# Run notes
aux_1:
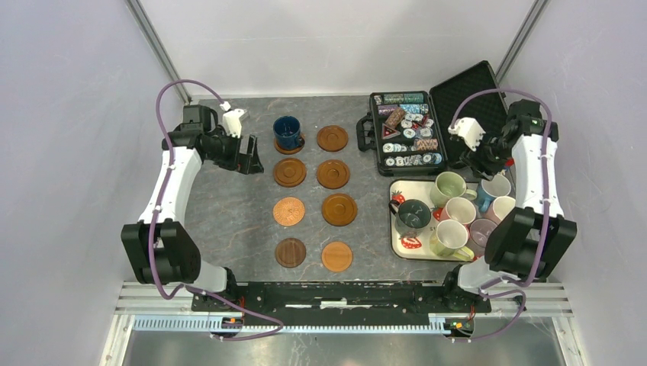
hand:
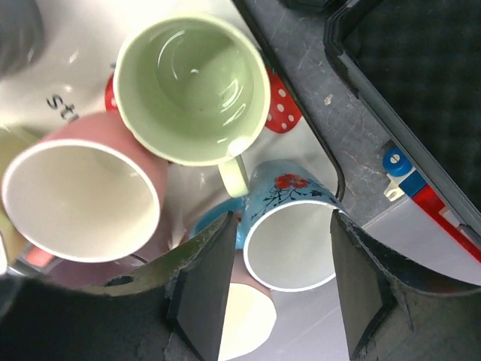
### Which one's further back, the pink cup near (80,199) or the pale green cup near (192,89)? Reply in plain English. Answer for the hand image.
The pale green cup is the farther one.

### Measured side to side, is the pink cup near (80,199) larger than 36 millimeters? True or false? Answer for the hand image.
True.

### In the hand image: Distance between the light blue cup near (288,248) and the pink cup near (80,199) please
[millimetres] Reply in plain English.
Roughly 159 millimeters.

